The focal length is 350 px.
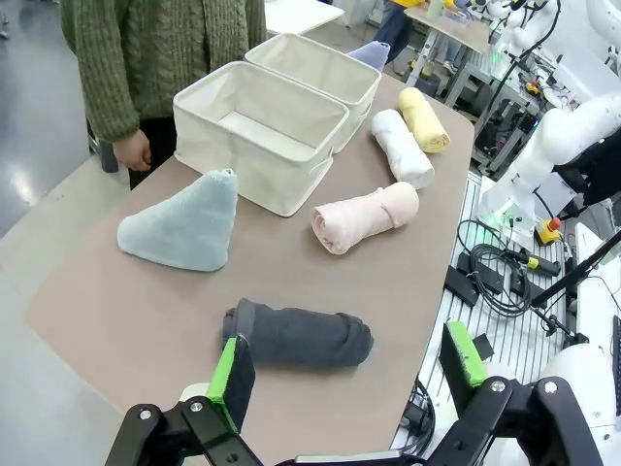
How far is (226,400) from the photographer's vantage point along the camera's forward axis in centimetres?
10.3

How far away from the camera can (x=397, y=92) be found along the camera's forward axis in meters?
1.037

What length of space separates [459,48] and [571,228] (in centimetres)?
191.6

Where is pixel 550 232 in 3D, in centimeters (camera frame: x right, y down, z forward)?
(81.2, -1.6, 99.2)

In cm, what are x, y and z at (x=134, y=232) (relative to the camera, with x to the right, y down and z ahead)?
(-27.1, -0.7, 50.1)

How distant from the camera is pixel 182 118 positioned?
0.574m

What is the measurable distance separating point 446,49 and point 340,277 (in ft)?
9.596

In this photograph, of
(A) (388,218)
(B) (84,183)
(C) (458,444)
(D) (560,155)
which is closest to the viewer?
(C) (458,444)

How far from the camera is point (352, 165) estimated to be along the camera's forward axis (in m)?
0.774

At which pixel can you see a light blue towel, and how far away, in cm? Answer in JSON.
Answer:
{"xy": [182, 229], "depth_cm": 46.8}

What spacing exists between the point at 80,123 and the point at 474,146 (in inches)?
111.71

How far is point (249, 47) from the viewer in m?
0.846

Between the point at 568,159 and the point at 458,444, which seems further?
the point at 568,159

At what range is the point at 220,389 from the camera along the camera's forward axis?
0.103m

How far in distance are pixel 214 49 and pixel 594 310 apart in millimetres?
1183

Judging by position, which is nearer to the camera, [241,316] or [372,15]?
[241,316]

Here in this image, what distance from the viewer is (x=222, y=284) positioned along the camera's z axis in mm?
543

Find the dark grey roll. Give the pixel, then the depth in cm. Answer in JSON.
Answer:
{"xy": [299, 336], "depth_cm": 44.6}

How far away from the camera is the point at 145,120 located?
29.66 inches
